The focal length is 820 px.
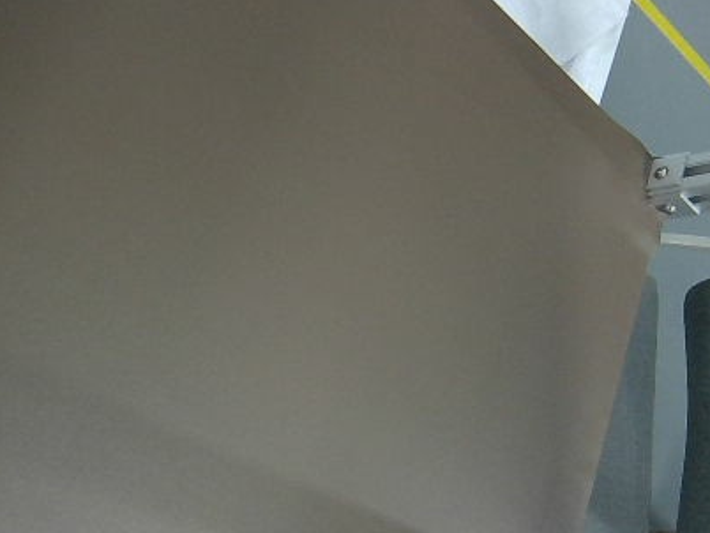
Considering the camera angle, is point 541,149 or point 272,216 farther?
point 541,149

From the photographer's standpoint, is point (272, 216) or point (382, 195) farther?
point (382, 195)

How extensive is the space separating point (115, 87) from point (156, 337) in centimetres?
10.7

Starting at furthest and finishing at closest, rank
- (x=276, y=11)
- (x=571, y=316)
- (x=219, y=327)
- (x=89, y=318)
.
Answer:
1. (x=571, y=316)
2. (x=276, y=11)
3. (x=219, y=327)
4. (x=89, y=318)

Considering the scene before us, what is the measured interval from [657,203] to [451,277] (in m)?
0.227

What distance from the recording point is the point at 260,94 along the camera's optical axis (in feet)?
1.272

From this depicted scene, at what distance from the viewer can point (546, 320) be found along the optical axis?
520 millimetres

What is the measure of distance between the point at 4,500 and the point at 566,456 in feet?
1.134

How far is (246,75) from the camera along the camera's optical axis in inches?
15.11

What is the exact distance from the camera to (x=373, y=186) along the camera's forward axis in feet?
1.415

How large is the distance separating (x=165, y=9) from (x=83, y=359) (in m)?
0.161

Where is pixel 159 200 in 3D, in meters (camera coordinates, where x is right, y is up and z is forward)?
(-0.082, 0.028, 0.340)

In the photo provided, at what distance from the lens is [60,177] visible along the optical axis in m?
0.312

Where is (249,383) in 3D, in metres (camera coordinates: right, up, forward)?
(-0.046, -0.052, 0.356)

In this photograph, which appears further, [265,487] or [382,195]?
[382,195]

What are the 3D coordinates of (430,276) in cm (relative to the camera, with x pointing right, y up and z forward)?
(4.1, -0.5, 45.1)

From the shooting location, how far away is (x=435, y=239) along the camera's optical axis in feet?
1.506

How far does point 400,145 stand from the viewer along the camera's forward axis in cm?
44.9

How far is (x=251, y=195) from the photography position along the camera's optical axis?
375 mm

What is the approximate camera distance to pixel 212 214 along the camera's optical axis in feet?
1.172

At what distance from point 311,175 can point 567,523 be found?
0.267m

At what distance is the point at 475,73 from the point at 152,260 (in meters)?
0.258

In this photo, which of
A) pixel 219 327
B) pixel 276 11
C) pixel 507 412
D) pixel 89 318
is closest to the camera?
pixel 89 318
